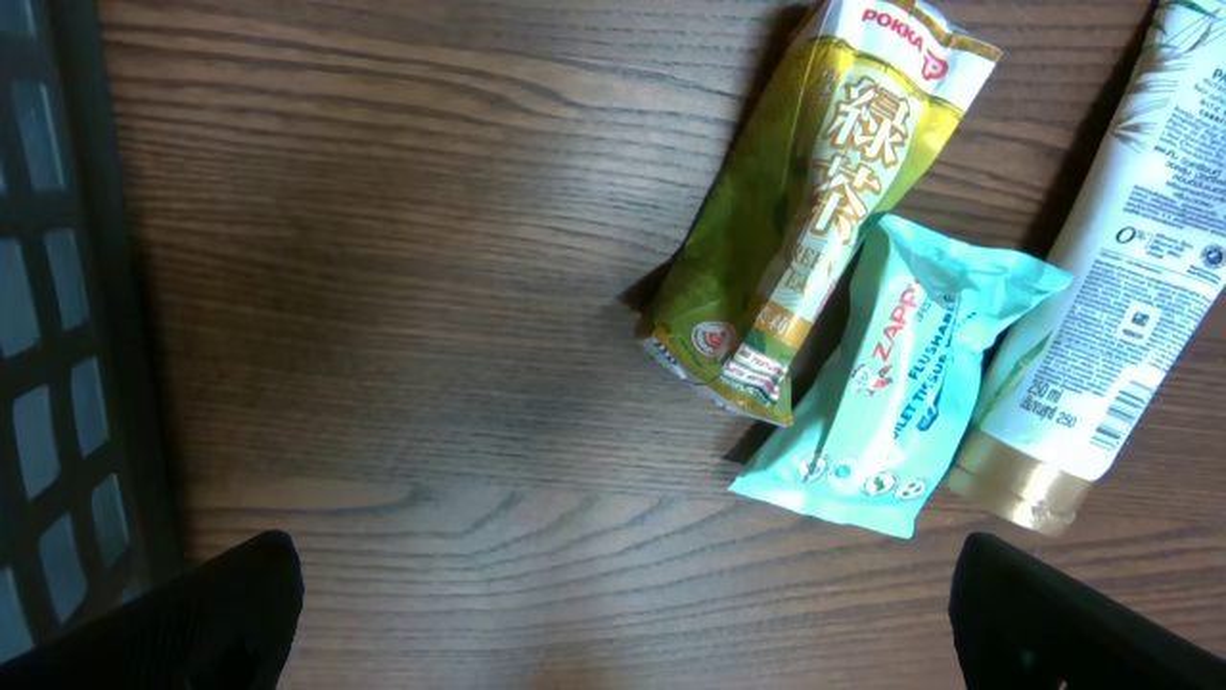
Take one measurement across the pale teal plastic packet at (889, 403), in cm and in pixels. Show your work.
Actual size ≈ 11.5 cm
Edges: (828, 518), (975, 247)
Size in pixels = sqrt((975 - 828)^2 + (518 - 247)^2) = 308 px
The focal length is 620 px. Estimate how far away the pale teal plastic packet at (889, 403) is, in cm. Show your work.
Distance from the camera = focal length * actual size / size in pixels = 620 * 11.5 / 308 = 23.1 cm
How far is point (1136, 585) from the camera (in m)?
0.302
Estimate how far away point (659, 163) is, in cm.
22.2
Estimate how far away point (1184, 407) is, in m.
0.275
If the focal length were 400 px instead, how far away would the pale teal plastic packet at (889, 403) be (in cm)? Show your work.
Distance from the camera = focal length * actual size / size in pixels = 400 * 11.5 / 308 = 14.9 cm
